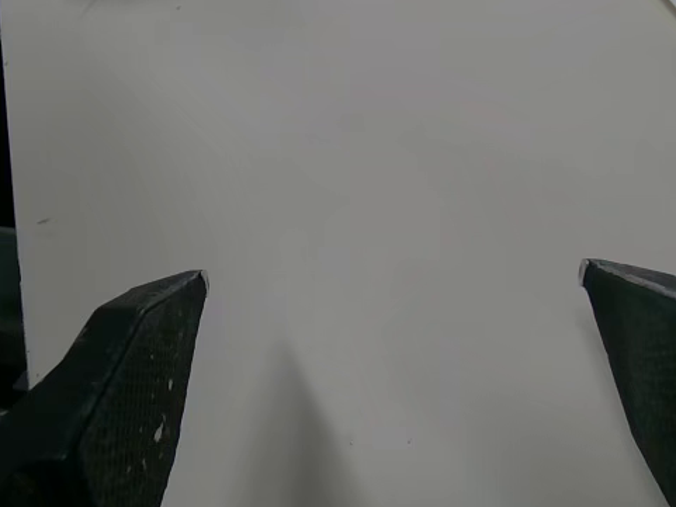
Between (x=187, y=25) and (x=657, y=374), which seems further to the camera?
(x=187, y=25)

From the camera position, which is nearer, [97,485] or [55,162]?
[97,485]

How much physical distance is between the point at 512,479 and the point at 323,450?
41mm

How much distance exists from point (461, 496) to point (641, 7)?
166 mm

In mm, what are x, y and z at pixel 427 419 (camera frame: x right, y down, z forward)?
(20, 36, 124)

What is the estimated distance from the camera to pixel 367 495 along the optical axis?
12.0 cm

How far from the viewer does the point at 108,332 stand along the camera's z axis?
7.2 cm

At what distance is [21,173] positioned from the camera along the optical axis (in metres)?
0.20

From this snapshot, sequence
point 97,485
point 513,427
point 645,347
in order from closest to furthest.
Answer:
point 97,485 < point 645,347 < point 513,427

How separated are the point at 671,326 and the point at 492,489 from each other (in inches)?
2.10

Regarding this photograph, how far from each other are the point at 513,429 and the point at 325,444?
0.04 metres

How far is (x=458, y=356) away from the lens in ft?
0.42

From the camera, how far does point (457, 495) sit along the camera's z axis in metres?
0.11

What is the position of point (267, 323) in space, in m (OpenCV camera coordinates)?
(-0.018, 0.018, 0.143)

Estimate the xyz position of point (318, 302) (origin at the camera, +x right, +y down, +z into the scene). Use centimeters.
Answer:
(-0.5, 1.3, 14.4)

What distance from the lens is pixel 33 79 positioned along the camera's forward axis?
0.718ft

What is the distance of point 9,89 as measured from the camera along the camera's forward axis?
218 millimetres

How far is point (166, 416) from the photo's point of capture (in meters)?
0.08

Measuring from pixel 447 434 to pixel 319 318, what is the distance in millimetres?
42

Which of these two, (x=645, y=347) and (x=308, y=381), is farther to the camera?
(x=308, y=381)

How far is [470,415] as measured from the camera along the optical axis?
121mm

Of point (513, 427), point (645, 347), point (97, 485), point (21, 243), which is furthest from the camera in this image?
point (21, 243)
